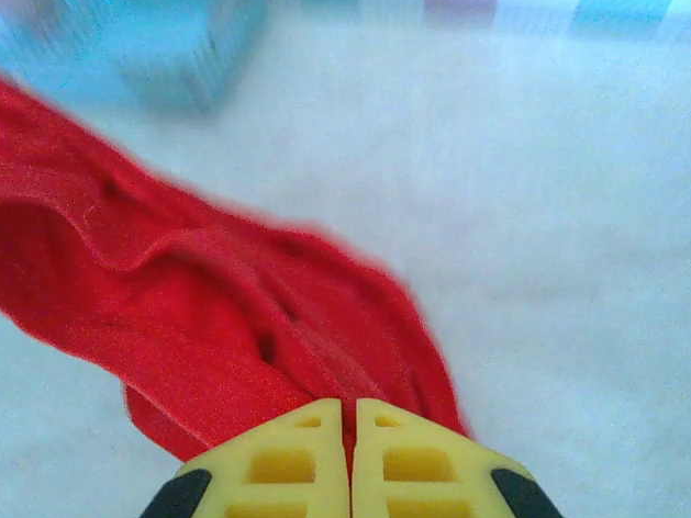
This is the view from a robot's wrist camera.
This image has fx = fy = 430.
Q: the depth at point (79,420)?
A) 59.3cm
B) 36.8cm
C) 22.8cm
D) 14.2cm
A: B
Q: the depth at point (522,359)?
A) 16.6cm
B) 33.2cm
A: B
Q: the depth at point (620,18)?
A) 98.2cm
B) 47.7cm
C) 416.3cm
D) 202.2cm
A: B
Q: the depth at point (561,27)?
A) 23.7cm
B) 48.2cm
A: B
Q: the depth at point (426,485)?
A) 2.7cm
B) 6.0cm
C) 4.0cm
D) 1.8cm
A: B
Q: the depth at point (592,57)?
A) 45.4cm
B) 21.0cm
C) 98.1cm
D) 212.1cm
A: A
